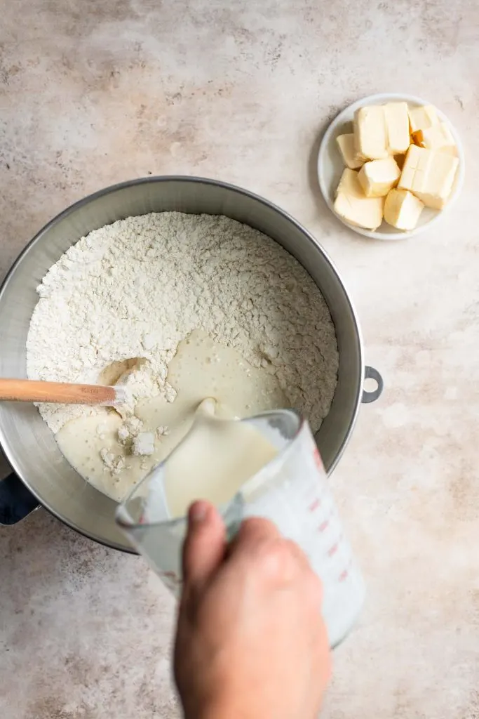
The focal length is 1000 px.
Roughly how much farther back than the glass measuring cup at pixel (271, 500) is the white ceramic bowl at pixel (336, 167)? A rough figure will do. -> 24 cm
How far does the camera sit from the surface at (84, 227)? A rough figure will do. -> 65 cm
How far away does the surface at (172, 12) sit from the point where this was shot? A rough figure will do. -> 72 cm
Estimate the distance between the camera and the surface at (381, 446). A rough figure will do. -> 71 cm
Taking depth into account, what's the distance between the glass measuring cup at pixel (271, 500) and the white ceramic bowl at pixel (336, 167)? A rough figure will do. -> 32 cm
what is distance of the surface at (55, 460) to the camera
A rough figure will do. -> 66 cm
